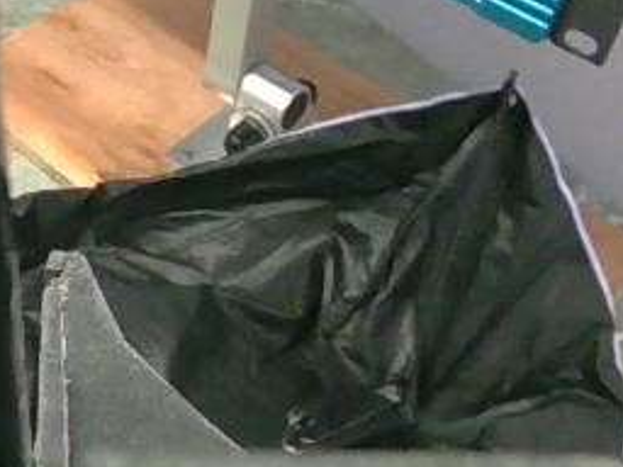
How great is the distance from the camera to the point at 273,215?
0.558m

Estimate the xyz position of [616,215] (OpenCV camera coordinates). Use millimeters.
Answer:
(194, -14, 757)

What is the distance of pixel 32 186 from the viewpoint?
69.6 cm

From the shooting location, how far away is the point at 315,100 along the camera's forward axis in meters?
0.707

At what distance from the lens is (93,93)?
74.4cm

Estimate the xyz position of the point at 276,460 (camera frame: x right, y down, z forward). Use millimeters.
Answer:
(-1, 7, 35)

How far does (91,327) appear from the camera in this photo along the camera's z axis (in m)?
0.107

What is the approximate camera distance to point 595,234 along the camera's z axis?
72.9cm

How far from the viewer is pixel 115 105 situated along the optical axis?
740 millimetres

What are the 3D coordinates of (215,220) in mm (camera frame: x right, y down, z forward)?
(-51, -7, 558)

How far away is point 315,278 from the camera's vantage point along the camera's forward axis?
0.551 meters

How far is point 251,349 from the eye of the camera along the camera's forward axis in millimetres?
544
